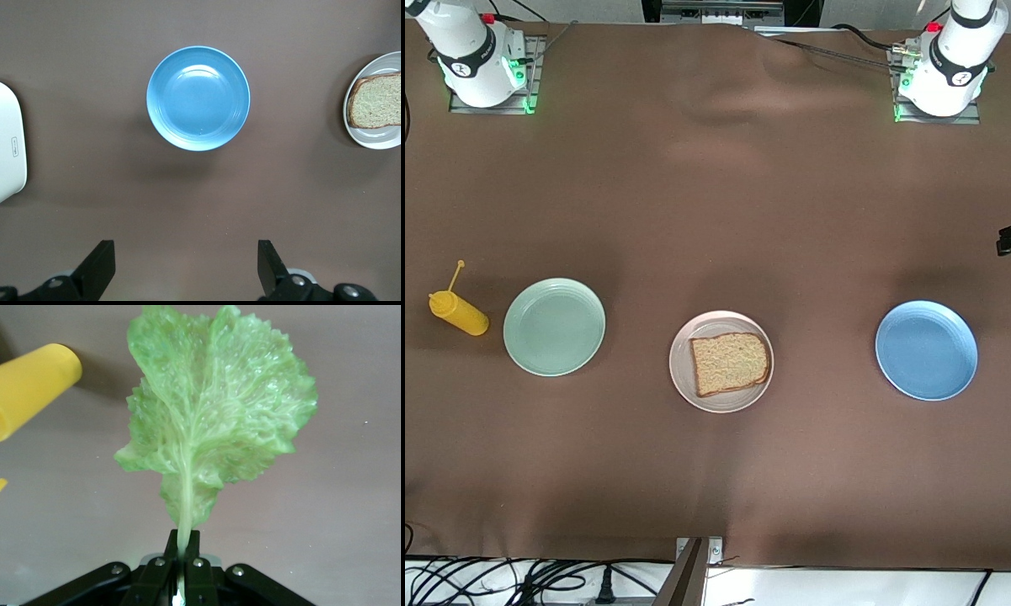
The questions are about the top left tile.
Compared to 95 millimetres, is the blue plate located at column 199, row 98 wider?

yes

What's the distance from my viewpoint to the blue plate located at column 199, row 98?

Roughly 19.0 inches.

